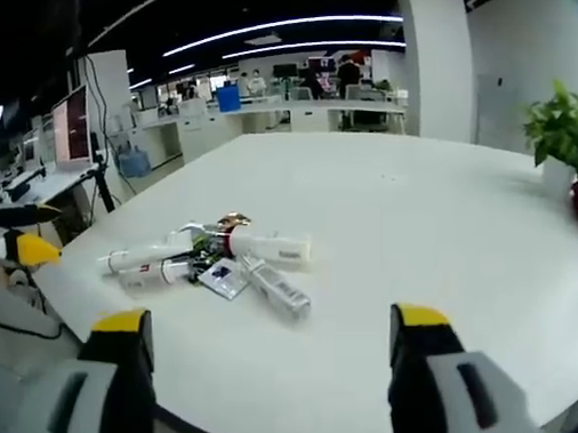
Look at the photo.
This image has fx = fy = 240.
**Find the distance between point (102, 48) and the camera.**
About 269.2 centimeters.

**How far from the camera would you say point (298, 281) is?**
About 31.1 centimeters.

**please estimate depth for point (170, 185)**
About 65.9 centimeters.

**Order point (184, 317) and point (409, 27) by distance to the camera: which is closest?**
Point (184, 317).

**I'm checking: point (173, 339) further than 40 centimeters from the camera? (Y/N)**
N.

